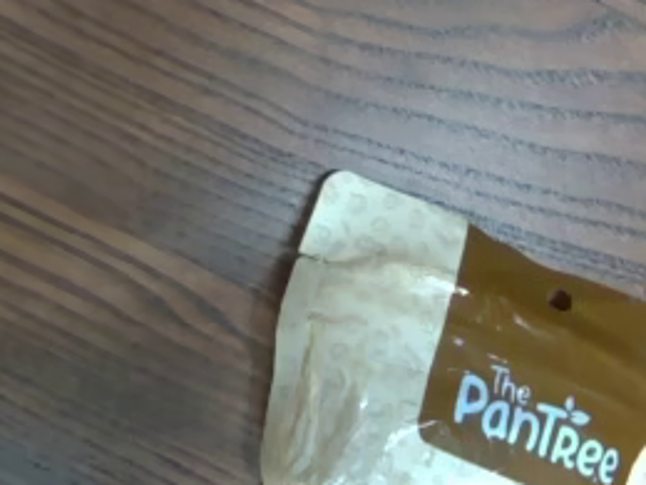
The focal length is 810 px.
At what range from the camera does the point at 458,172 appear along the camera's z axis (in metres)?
0.242

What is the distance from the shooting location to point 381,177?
0.239 meters

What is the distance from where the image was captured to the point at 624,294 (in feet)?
0.822

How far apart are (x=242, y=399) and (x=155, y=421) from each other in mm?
26

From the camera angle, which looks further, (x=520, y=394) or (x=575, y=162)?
(x=575, y=162)

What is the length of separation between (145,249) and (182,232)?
12mm

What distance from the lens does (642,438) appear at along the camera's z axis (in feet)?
0.755

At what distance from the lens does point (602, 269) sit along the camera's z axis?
250 mm

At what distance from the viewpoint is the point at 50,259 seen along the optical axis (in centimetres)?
22.7

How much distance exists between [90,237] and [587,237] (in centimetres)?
14.8

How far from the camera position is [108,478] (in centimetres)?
23.4

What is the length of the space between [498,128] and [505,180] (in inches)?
0.62

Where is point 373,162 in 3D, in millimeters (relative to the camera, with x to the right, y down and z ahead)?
(15, -23, 238)

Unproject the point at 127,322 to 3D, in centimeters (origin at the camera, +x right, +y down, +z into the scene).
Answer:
(-5.7, 2.3, 23.1)

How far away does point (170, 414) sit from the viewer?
0.771ft

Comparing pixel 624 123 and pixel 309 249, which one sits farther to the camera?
pixel 624 123

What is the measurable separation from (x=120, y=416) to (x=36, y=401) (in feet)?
0.081

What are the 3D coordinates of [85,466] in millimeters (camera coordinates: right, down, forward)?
(-70, 66, 232)

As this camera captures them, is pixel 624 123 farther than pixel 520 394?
Yes

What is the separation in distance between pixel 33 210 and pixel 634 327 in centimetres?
17.9

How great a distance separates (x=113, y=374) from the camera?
232 mm
